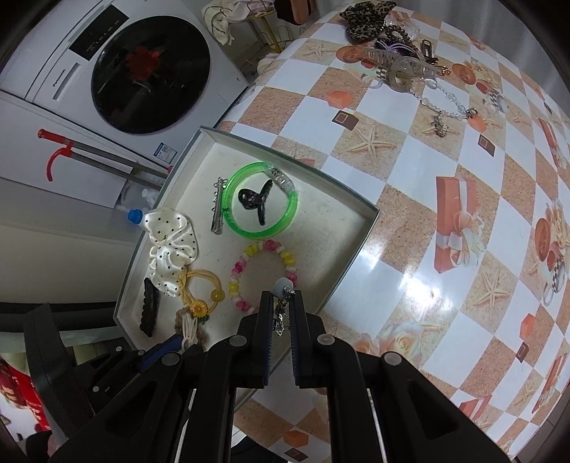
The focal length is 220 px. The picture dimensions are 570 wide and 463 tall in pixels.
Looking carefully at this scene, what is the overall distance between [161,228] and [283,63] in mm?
272

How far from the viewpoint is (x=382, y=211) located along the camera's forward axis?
0.18m

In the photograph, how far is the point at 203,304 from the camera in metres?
0.22

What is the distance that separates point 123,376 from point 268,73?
15.43 inches

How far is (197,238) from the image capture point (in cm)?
23.4

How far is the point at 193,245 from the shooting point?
22.3cm

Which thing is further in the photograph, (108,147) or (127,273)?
(108,147)

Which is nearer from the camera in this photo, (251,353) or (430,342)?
(251,353)

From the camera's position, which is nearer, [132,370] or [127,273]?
[132,370]

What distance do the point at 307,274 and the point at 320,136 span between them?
0.14m

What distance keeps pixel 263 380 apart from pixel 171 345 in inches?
6.42

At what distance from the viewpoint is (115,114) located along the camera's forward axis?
0.51 metres

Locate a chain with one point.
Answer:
[281,310]

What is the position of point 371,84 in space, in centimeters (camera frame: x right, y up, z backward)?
(11.0, 18.9, -19.5)

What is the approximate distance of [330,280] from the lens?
18.8cm

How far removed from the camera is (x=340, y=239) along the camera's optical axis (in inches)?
7.45

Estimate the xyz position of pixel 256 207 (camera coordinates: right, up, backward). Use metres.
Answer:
(-0.022, 0.034, -0.210)

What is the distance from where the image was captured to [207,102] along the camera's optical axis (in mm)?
796
